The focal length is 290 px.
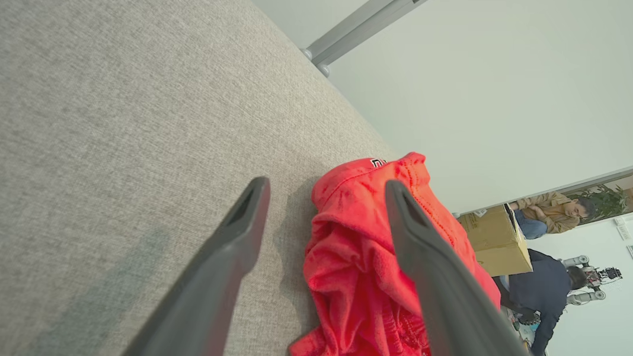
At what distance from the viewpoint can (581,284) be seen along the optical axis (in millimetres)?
2313

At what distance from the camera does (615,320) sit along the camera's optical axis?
2268 mm

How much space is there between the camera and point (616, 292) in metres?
2.355

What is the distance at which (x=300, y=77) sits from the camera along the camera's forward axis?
0.267m

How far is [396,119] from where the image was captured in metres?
0.778

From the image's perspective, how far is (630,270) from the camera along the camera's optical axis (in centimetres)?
237.8

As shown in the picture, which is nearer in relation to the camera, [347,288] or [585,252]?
[347,288]

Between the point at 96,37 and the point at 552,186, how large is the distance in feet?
4.023

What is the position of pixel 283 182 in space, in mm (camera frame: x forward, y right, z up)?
(195, -22, -3)

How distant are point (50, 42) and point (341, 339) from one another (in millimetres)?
188

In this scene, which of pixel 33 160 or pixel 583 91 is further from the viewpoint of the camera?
pixel 583 91

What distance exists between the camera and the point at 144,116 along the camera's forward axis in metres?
0.134

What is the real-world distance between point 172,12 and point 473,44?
62.8cm

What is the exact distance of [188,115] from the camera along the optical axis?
15.4 centimetres

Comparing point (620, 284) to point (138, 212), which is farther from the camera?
point (620, 284)

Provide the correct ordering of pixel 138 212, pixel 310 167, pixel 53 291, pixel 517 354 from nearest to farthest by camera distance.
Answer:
pixel 517 354, pixel 53 291, pixel 138 212, pixel 310 167

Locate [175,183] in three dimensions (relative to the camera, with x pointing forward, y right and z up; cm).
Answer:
(13.6, -6.6, -0.3)

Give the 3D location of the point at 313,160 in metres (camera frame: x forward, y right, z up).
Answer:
(0.234, -0.002, 0.014)

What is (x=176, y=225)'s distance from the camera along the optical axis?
0.426ft

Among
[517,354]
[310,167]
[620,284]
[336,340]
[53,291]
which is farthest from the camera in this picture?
[620,284]

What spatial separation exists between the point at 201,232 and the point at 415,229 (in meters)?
0.099

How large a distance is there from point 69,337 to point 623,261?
12.271 ft

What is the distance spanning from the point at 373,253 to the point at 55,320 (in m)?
0.130
